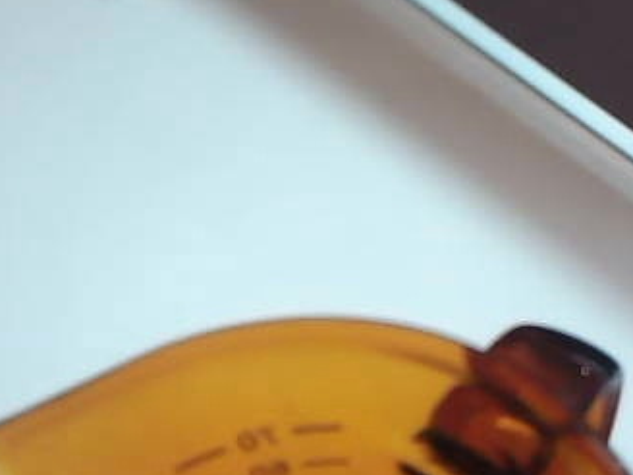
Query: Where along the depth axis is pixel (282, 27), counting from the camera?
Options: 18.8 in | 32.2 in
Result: 18.8 in
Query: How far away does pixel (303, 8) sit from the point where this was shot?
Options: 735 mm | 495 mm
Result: 495 mm
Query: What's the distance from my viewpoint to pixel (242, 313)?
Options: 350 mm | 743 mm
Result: 350 mm
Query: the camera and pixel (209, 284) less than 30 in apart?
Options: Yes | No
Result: Yes
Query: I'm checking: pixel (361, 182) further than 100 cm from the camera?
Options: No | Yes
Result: No
